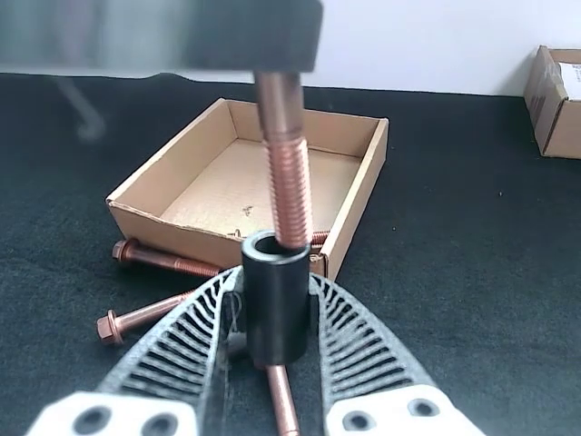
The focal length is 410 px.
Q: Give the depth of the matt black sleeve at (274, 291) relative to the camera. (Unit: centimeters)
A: Approximately 11.5cm.
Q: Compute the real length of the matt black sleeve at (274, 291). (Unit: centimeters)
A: Maybe 3.9cm.
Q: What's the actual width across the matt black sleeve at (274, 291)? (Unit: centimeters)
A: About 1.9cm.
